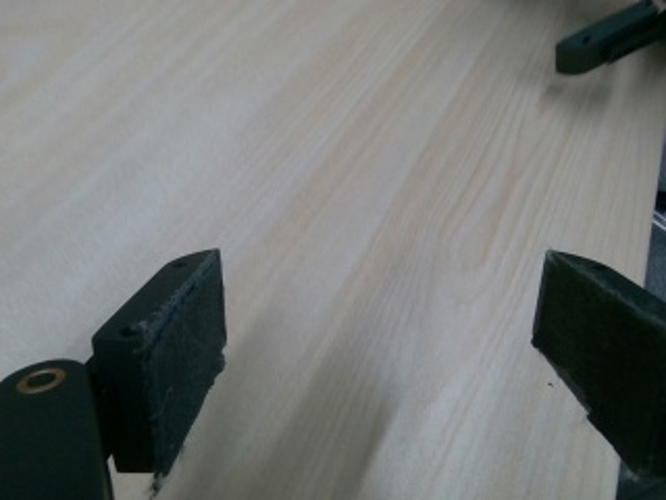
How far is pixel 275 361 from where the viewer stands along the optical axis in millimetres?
127

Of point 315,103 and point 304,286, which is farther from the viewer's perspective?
point 315,103

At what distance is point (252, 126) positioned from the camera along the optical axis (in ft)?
0.531

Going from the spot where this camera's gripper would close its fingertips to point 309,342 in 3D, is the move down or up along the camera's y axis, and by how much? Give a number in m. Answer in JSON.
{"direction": "down", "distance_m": 0.019}

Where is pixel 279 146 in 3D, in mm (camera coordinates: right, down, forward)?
(-19, -37, 161)

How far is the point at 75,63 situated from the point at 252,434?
0.437 feet

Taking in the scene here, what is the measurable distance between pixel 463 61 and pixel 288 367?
6.78 inches

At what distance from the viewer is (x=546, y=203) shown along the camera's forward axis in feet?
0.623

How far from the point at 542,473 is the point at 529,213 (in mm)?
98

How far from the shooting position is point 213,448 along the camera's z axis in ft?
0.370

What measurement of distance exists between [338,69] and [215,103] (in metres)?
0.057

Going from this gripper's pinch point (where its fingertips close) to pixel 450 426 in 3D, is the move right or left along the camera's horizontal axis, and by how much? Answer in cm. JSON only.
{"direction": "right", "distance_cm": 2.3}

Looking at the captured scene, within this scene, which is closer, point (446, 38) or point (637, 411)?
point (637, 411)

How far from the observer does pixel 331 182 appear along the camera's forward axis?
0.161 m

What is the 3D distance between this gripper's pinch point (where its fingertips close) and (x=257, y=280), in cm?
4.1

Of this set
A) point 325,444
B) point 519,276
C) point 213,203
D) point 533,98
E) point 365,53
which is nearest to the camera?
point 325,444

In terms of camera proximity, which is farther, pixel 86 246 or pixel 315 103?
pixel 315 103

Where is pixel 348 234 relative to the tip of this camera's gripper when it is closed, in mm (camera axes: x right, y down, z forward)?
(-6, -13, 40)

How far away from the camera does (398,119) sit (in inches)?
7.30

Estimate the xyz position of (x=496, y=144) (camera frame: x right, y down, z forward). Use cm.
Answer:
(7.2, -4.6, 19.7)

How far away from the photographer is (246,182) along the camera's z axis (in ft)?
0.494

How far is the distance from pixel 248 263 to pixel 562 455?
115 millimetres

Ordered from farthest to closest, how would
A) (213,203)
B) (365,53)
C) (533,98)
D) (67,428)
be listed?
1. (533,98)
2. (365,53)
3. (213,203)
4. (67,428)

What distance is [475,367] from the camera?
0.144 metres

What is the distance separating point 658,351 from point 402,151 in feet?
0.413

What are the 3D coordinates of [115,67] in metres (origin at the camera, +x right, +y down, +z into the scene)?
(-0.075, -0.063, 0.156)

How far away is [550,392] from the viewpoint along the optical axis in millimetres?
148
